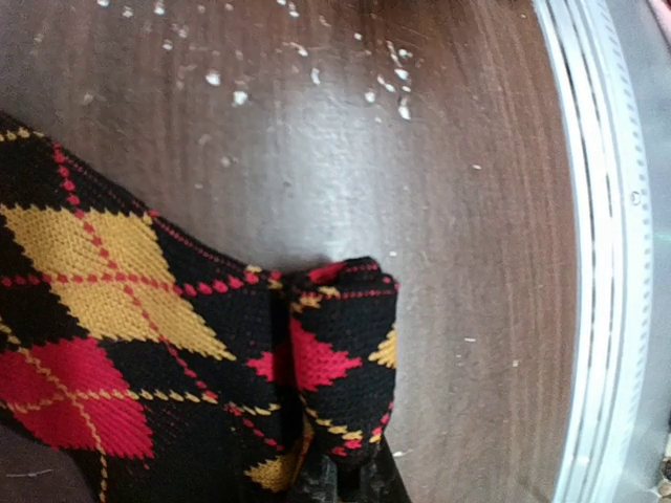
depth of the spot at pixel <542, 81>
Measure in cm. 14.3 cm
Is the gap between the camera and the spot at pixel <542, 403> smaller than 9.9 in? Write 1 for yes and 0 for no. 1
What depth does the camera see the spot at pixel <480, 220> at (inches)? 4.9 in
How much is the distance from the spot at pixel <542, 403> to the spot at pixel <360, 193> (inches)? 5.6 in
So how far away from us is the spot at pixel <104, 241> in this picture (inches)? 2.6 in
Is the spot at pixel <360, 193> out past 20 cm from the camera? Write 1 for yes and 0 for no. 0
